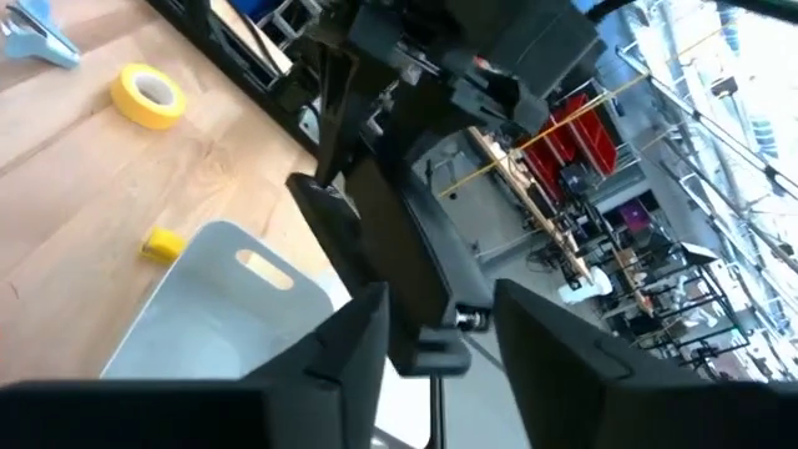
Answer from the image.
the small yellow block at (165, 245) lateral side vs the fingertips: Left
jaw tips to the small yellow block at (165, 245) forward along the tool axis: 0.212 m
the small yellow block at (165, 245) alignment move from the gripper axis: Left 0.207 m and down 0.075 m
